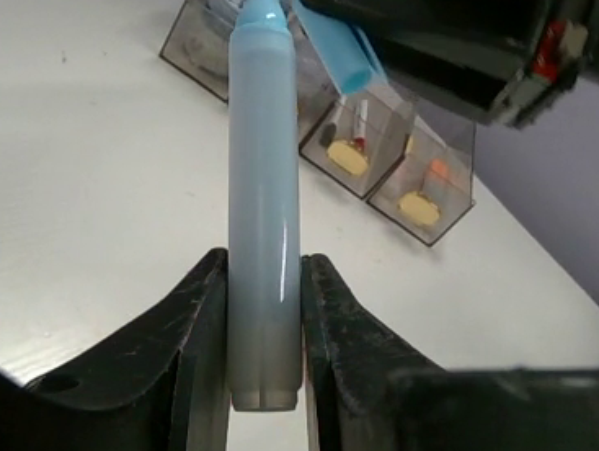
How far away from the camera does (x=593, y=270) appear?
0.79 meters

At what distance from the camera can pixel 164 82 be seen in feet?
1.84

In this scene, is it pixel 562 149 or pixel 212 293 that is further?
pixel 562 149

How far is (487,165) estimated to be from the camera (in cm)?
84.7

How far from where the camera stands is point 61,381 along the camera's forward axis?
0.07 meters

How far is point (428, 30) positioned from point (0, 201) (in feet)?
0.94

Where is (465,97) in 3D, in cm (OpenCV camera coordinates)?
(6.4, -5.0, 24.5)

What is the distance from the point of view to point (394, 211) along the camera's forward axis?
1.985ft

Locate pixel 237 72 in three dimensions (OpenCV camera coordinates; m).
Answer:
(-0.013, -0.032, 0.131)

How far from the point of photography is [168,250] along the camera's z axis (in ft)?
1.42

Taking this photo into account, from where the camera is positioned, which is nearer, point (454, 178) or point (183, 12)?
point (183, 12)

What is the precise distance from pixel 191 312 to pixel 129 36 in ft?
1.74

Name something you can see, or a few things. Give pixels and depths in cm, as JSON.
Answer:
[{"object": "marker", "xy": [261, 185], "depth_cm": 12.4}]

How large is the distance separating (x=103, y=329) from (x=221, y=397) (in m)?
0.30

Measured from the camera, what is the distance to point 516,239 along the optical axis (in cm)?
74.0

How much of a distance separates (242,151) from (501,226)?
0.66 m

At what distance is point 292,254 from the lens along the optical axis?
12.5cm

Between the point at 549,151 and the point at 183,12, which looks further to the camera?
the point at 549,151
